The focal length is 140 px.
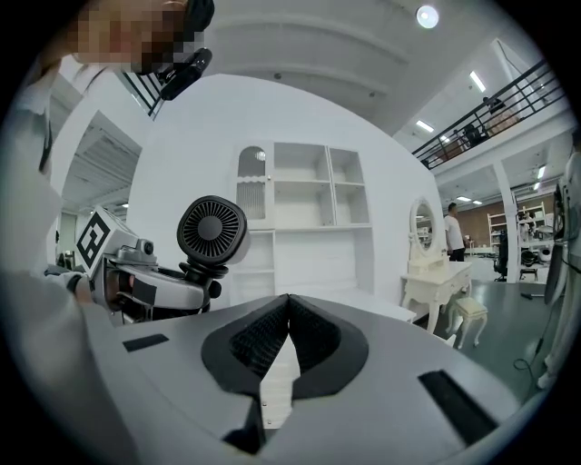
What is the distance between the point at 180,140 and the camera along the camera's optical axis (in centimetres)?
94.5

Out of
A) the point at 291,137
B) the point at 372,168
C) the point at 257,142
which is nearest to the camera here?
the point at 257,142

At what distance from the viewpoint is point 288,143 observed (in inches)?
35.76

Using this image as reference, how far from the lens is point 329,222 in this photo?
3.120ft

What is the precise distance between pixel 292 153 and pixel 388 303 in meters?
1.291

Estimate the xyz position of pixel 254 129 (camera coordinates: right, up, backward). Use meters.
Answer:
(-0.331, 0.931, -1.078)

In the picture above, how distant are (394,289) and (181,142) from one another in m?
2.551

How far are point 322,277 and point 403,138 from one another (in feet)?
16.482

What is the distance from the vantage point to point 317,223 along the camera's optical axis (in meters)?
1.125

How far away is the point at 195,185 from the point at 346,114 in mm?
1817

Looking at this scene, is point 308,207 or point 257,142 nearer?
point 257,142

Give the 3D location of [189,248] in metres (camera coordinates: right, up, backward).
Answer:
(-0.107, -0.019, -0.125)

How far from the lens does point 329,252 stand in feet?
3.669

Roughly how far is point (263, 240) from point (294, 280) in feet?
1.314

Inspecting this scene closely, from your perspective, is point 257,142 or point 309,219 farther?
point 309,219

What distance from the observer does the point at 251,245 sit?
103.3cm

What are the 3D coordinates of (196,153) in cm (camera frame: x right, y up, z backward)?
(-81.8, 67.2, -96.3)

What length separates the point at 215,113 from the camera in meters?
1.028

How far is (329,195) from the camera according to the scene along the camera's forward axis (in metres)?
0.930

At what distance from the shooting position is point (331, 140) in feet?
3.959

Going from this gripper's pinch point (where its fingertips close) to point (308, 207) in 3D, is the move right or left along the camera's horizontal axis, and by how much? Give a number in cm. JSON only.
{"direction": "right", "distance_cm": 15.5}

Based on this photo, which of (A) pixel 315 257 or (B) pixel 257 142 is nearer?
(B) pixel 257 142

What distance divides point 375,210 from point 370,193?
168 mm

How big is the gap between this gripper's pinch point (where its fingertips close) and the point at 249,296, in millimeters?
1029

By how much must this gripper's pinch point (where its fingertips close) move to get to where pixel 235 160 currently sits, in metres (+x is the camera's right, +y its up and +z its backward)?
(-0.370, 0.533, -0.739)

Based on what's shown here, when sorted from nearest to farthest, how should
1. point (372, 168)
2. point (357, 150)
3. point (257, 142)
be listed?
point (257, 142)
point (357, 150)
point (372, 168)

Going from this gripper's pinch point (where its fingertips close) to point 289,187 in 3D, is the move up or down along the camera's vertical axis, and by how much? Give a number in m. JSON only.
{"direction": "up", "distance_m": 0.365}
